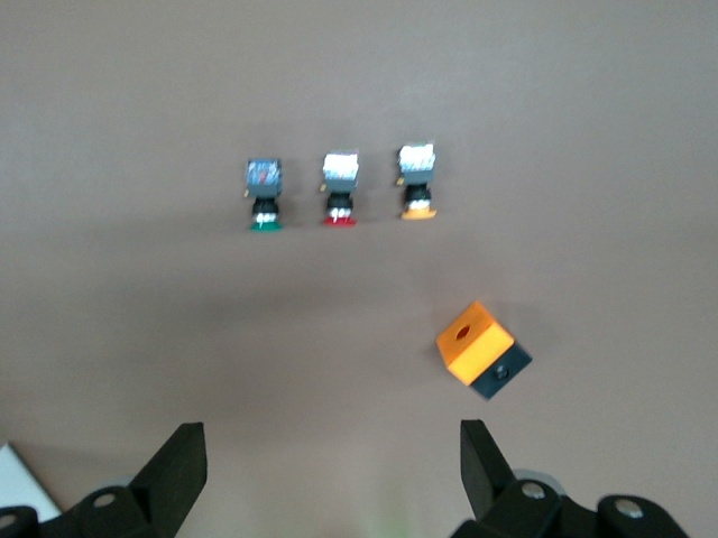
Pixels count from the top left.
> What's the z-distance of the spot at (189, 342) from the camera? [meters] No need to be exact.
0.55 meters
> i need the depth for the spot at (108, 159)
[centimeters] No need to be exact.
49 centimeters
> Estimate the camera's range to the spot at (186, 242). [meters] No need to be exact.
0.51 meters
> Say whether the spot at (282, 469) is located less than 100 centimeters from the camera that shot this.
yes
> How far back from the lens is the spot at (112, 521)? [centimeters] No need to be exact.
10 centimeters
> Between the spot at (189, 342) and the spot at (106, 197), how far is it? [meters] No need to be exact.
0.20 meters
